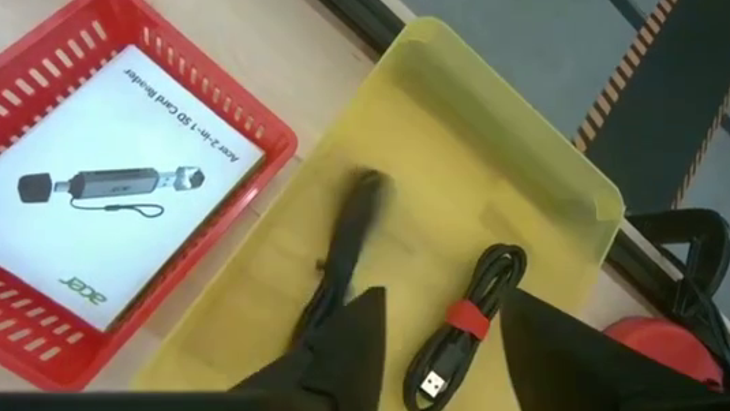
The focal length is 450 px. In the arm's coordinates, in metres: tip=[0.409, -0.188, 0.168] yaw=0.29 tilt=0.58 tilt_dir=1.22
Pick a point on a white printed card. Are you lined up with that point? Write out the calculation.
White printed card: pixel (115, 183)
Spot straight below the gripper: (314, 281)
Gap right in the picture ~ -0.104 m
Gap up in the picture ~ 0.049 m
Picture right, in the arm's axes = (cos(yaw), sin(yaw)) = (cos(0.29), sin(0.29)) = (0.958, 0.286)
Picture up, in the arm's axes = (-sin(yaw), cos(yaw)) = (-0.286, 0.958)
Move = gap right * picture right + gap up * picture up = -0.104 * (0.958, 0.286) + 0.049 * (-0.286, 0.958) = (-0.114, 0.017) m
Goal = tip + move = (0.409, -0.188) + (-0.114, 0.017) = (0.295, -0.171) m
Length of the move = sqrt((-0.114)**2 + 0.017**2) = 0.115 m
Lined up (within 0.02 m)? 0.115 >= 0.02, so no
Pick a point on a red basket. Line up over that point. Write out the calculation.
Red basket: pixel (21, 60)
Spot straight below the gripper: (314, 281)
Gap right in the picture ~ -0.138 m
Gap up in the picture ~ 0.097 m
Picture right, in the arm's axes = (cos(yaw), sin(yaw)) = (cos(0.29), sin(0.29)) = (0.958, 0.286)
Picture up, in the arm's axes = (-sin(yaw), cos(yaw)) = (-0.286, 0.958)
Move = gap right * picture right + gap up * picture up = -0.138 * (0.958, 0.286) + 0.097 * (-0.286, 0.958) = (-0.160, 0.053) m
Goal = tip + move = (0.409, -0.188) + (-0.160, 0.053) = (0.249, -0.135) m
Length of the move = sqrt((-0.160)**2 + 0.053**2) = 0.169 m
Lined up to begin with (within 0.02 m)? 0.169 >= 0.02, so no
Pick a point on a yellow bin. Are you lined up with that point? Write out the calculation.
Yellow bin: pixel (511, 156)
Spot straight below the gripper: (314, 281)
Gap right in the picture ~ 0.136 m
Gap up in the picture ~ 0.090 m
Picture right, in the arm's axes = (cos(yaw), sin(yaw)) = (cos(0.29), sin(0.29)) = (0.958, 0.286)
Picture up, in the arm's axes = (-sin(yaw), cos(yaw)) = (-0.286, 0.958)
Move = gap right * picture right + gap up * picture up = 0.136 * (0.958, 0.286) + 0.090 * (-0.286, 0.958) = (0.105, 0.125) m
Goal = tip + move = (0.409, -0.188) + (0.105, 0.125) = (0.514, -0.063) m
Length of the move = sqrt(0.105**2 + 0.125**2) = 0.163 m
Lined up (within 0.02 m)? 0.163 >= 0.02, so no
